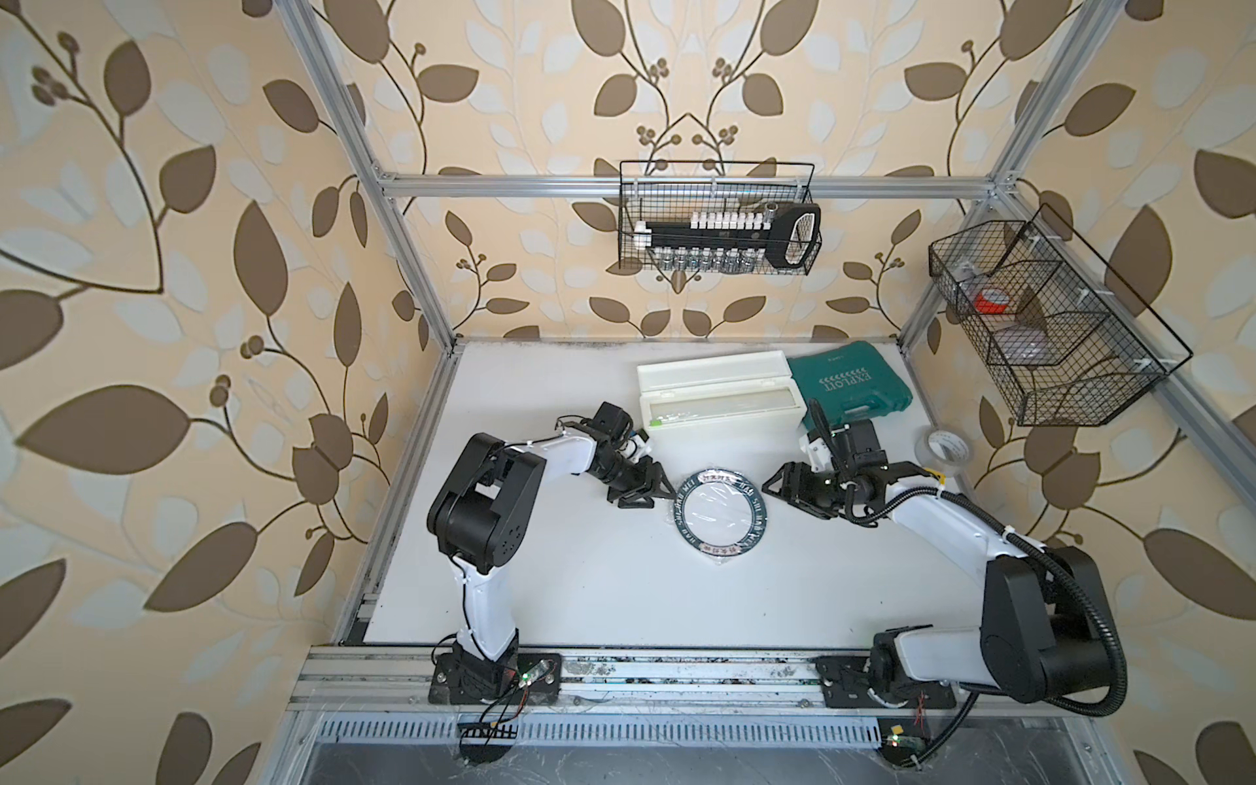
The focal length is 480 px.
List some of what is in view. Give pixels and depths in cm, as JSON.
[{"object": "white tape roll", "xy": [945, 450], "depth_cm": 102.5}, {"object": "aluminium front rail", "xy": [585, 680], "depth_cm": 76.3}, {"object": "black socket set holder", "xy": [787, 235], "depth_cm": 85.5}, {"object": "red item in basket", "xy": [994, 301], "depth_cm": 82.2}]
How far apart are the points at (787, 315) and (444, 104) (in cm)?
85.8
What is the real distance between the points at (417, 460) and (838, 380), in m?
0.943
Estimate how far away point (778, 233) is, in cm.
85.1
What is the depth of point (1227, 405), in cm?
57.4
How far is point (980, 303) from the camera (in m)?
0.824
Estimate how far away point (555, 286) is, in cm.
114.0
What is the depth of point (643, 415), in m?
0.993
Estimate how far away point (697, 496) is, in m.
0.950
